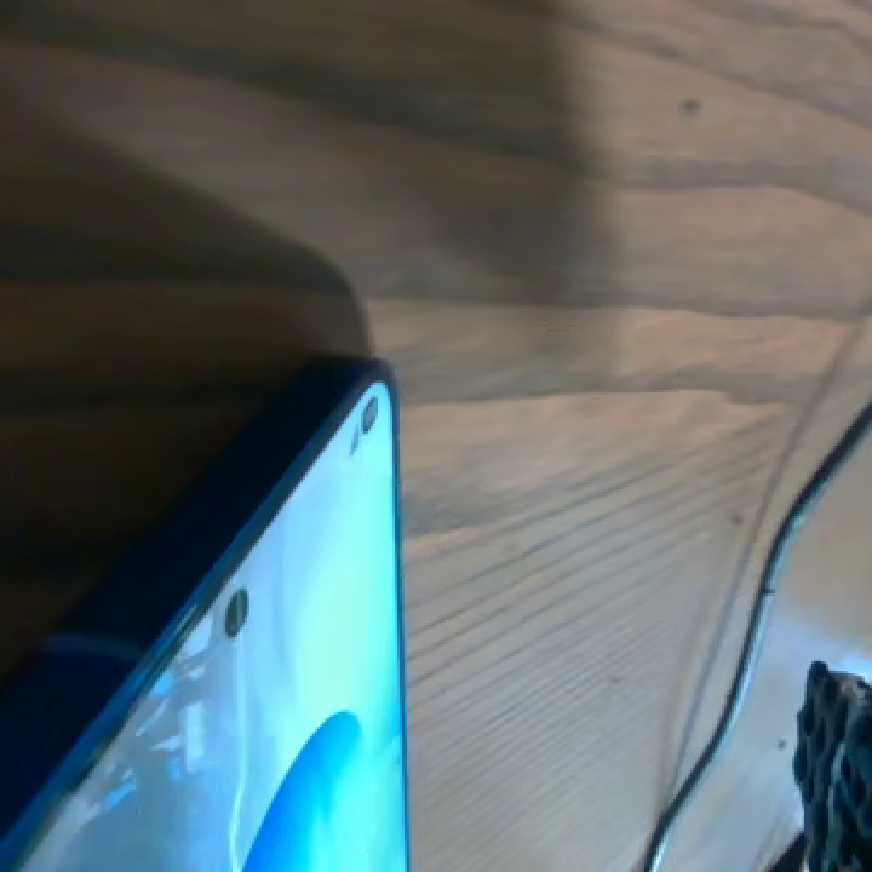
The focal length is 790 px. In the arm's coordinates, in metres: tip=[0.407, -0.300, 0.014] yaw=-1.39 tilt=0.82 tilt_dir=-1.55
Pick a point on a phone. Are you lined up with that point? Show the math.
Phone: pixel (228, 771)
Where the gripper would land if lowered straight down: (420, 633)
Gap right in the image ≈ -0.031 m
Gap up in the image ≈ 0.013 m (measured in the arm's xy plane; from this camera angle, the point appears below the landing spot)
Image right, in the arm's axes = (cos(yaw), sin(yaw)) = (cos(-1.39), sin(-1.39)) = (0.180, -0.984)
Image up, in the arm's axes = (-sin(yaw), cos(yaw)) = (0.984, 0.180)
Move = gap right · image right + gap up · image up = -0.031 · (0.180, -0.984) + 0.013 · (0.984, 0.180) = (0.007, 0.033) m
Target = tip + move = (0.407, -0.300) + (0.007, 0.033) = (0.414, -0.267) m
Length of the move = √(0.007² + 0.033²) = 0.034 m
Lined up (within 0.02 m)? 0.034 ≥ 0.02, so no
